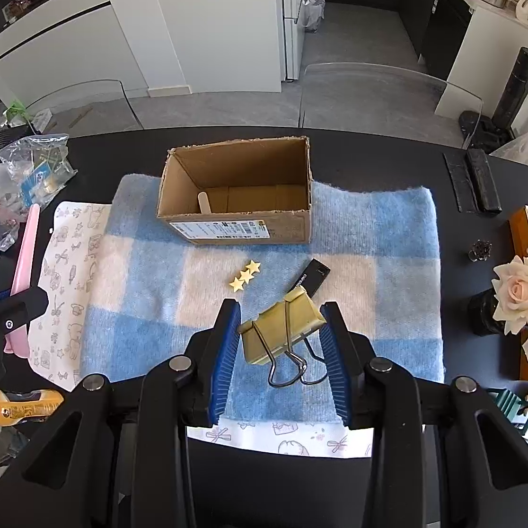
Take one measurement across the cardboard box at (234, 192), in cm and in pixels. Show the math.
Real size ≈ 15.3 cm
Endpoints: (233, 140), (235, 244)
Apparent size = √((235 - 233)² + (244 - 140)²) = 104 px
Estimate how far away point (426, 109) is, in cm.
56.3
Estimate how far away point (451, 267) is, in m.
0.454
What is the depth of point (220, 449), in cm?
36.0
